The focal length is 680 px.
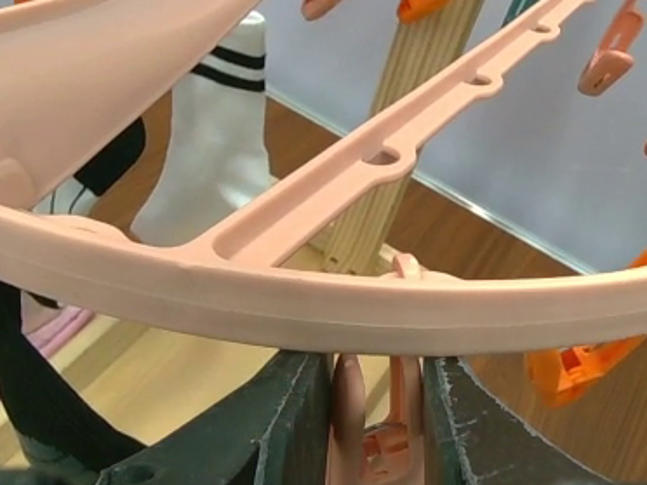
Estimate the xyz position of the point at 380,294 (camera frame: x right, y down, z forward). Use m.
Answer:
(0.010, 0.009, 0.122)

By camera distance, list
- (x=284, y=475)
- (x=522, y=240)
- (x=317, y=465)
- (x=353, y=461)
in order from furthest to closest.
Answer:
(x=522, y=240) → (x=353, y=461) → (x=317, y=465) → (x=284, y=475)

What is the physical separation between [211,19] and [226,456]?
112mm

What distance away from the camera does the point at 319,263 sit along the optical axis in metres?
0.672

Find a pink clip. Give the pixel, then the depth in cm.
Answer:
(386, 451), 14.4 cm

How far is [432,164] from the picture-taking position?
840mm

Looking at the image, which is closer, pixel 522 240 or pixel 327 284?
pixel 327 284

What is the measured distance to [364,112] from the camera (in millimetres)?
852

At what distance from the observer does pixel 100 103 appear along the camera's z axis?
0.490ft

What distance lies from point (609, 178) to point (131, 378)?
51.8 cm

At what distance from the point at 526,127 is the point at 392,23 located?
0.626ft

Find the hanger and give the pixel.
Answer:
(420, 301)

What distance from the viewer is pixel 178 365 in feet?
1.943

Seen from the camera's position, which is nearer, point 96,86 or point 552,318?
point 552,318

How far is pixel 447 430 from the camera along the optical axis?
0.288ft

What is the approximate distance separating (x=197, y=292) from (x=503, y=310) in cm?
5.5

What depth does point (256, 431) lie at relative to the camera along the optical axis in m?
0.089

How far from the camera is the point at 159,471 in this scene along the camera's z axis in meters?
0.076

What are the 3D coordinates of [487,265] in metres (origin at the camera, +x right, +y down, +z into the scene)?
(0.179, 0.025, 0.721)
